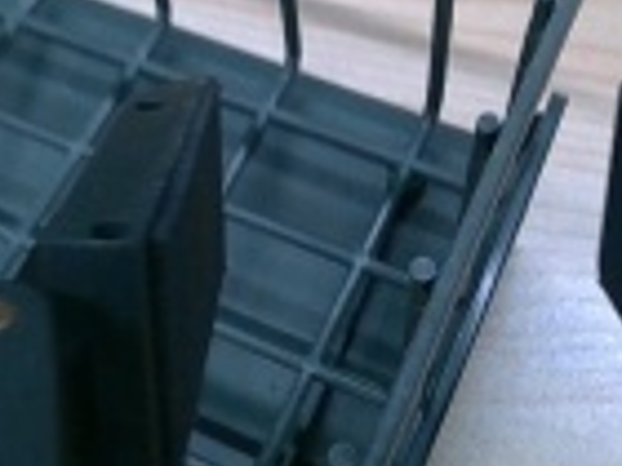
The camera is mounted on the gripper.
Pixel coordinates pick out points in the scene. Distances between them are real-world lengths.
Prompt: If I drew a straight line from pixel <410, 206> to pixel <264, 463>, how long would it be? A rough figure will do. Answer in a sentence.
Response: The real-world distance between pixel <410, 206> and pixel <264, 463> is approximately 60 millimeters.

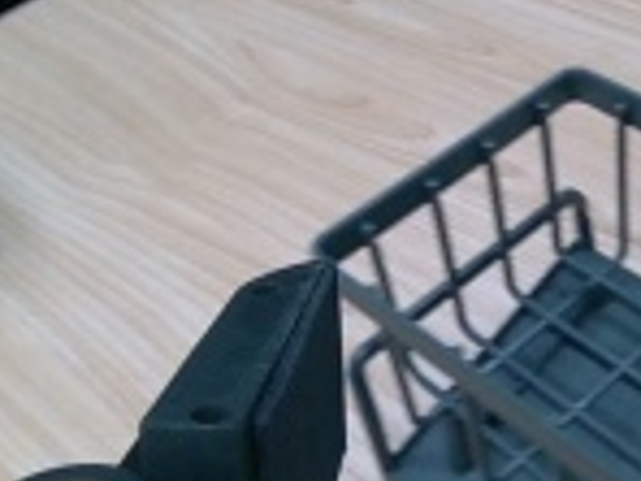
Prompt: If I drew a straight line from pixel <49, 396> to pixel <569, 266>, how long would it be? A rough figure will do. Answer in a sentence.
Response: The real-world distance between pixel <49, 396> and pixel <569, 266> is approximately 192 millimeters.

